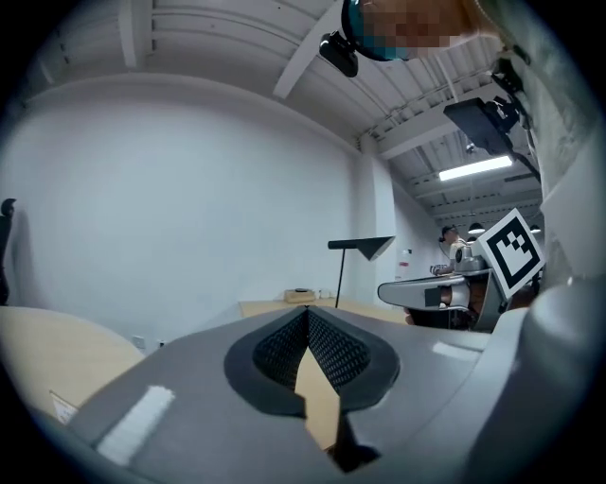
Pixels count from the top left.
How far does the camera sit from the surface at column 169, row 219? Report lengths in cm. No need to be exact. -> Estimated at 72 cm.
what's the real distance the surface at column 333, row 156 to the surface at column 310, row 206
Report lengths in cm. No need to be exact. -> I'd say 74 cm.
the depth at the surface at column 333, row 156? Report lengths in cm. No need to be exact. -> 148 cm, roughly.
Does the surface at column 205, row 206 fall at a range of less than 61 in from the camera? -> Yes.
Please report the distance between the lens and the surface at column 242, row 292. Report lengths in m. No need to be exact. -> 0.96 m.
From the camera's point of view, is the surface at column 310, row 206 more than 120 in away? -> No.
